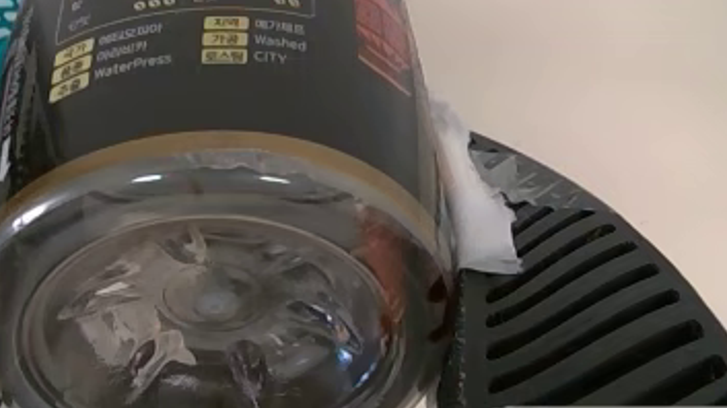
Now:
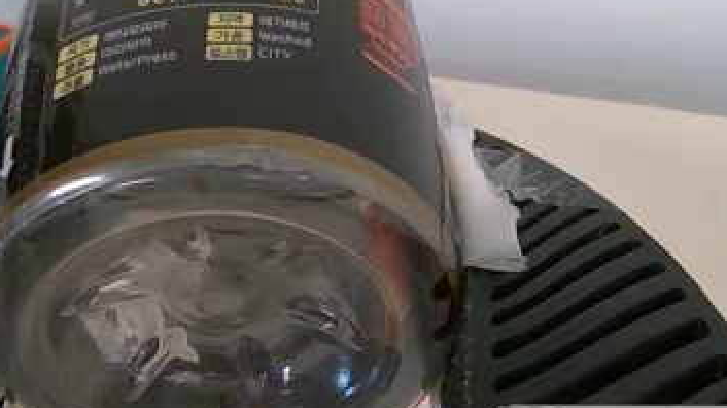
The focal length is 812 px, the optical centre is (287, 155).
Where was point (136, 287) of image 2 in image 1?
moved
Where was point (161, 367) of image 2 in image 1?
moved
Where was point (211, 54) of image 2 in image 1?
moved
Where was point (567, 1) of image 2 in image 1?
out of view
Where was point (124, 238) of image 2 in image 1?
moved
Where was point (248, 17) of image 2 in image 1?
moved
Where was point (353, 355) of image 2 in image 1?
moved
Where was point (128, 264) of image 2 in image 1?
moved
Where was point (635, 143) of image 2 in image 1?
out of view
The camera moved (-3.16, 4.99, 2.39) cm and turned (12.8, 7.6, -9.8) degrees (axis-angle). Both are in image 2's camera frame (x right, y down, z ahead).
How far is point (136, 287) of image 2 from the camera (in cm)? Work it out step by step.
Same point in image 1: it moved, so can't triangulate
Depth ~ 9.1 cm
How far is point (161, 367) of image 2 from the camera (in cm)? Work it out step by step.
Same point in image 1: it moved, so can't triangulate
Depth ~ 9.7 cm
